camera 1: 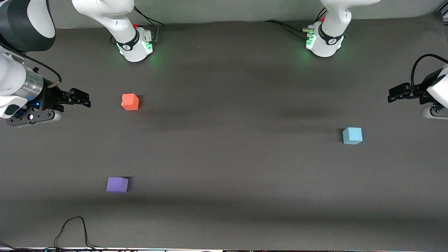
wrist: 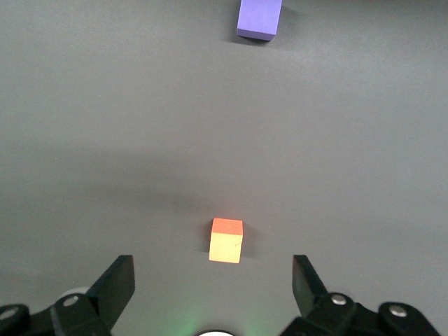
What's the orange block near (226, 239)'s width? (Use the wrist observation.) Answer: roughly 6.2 cm
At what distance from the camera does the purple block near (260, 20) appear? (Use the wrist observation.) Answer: roughly 41.8 cm
